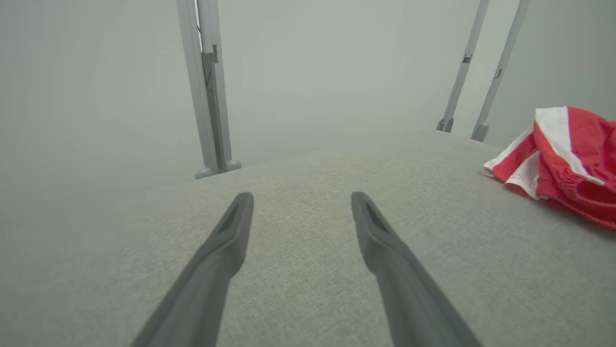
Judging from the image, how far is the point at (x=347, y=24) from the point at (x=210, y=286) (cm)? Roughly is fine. 71 centimetres
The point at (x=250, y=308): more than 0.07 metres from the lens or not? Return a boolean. True
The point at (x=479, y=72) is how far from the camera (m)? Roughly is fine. 0.98 metres
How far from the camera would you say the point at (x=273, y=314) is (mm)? 148 millimetres
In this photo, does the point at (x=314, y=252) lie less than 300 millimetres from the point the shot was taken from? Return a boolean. True
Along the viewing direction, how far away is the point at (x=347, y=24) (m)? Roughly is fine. 0.63 metres
